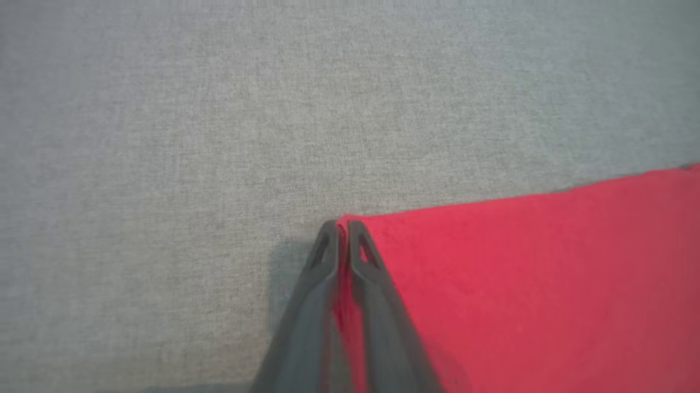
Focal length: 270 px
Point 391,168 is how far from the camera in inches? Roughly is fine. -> The camera's distance to point 391,168 comes out to 5 inches.
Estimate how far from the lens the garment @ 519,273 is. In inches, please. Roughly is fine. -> The camera sees the garment @ 519,273 at a depth of 4 inches.
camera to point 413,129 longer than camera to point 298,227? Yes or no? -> Yes
